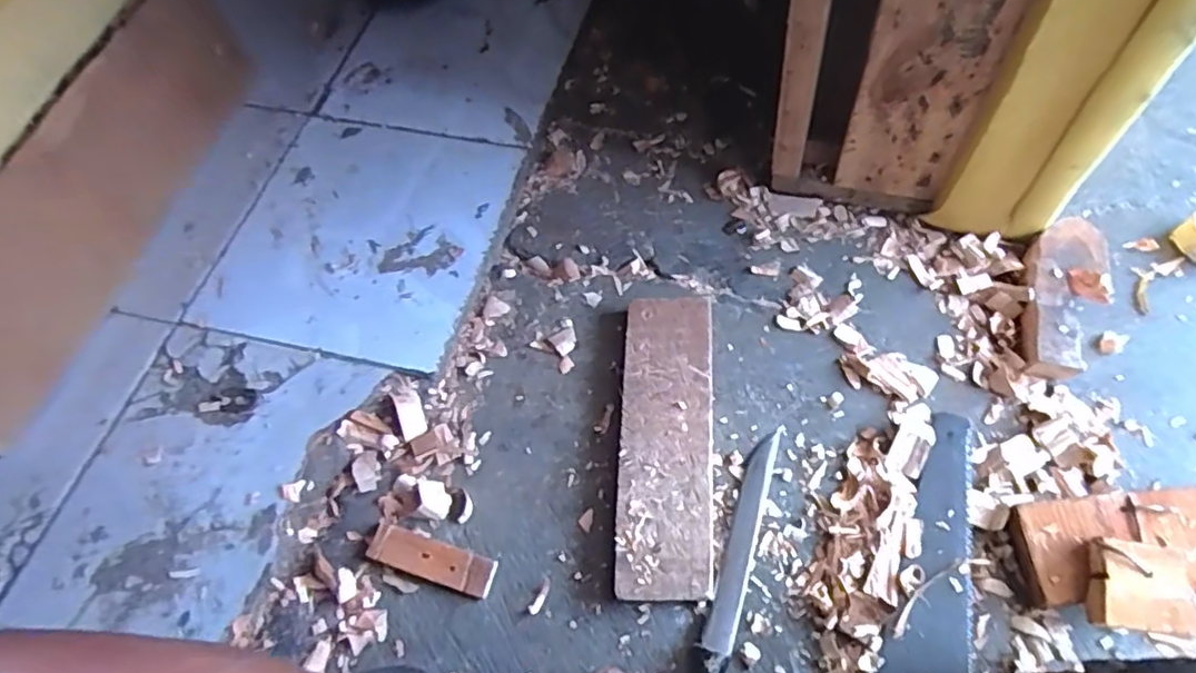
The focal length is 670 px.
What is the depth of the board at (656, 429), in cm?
62.1
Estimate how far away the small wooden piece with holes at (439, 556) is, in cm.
59.1
